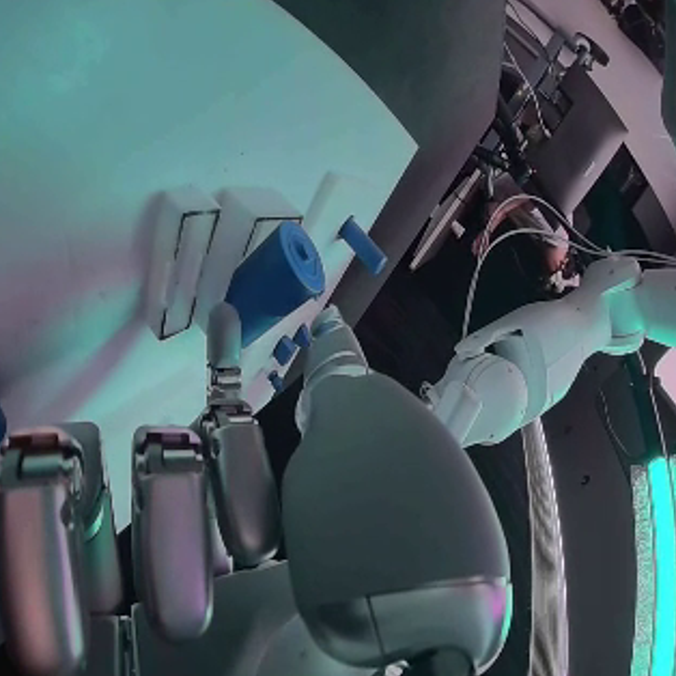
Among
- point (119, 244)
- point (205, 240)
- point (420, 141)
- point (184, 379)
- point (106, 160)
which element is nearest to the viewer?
point (106, 160)

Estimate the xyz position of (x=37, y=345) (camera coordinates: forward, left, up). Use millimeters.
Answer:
(67, 106, 3)

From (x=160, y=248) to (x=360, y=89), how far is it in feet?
0.44

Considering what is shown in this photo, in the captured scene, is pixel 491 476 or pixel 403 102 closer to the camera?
pixel 403 102

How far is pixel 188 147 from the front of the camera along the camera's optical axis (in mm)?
88

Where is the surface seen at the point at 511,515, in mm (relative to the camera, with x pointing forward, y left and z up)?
(1867, -1374, -1000)

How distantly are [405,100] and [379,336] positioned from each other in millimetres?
1593

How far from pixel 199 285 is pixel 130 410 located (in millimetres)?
85

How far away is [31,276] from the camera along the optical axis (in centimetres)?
5.6

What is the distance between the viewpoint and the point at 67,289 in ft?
0.23

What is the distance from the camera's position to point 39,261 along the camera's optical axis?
0.06 meters

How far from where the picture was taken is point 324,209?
0.20m

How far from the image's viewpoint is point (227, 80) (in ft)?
0.28

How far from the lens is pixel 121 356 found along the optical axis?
0.12 m

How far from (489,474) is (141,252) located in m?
2.31

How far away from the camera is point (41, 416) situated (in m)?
0.08

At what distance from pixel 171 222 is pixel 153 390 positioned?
104 millimetres

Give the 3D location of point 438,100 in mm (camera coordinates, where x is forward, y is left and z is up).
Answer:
(267, -110, 198)

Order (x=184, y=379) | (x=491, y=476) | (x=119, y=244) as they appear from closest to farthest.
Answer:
(x=119, y=244) → (x=184, y=379) → (x=491, y=476)

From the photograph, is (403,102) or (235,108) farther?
(403,102)

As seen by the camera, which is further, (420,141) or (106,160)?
(420,141)

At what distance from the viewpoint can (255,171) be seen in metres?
0.13

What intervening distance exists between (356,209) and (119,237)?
20.7cm
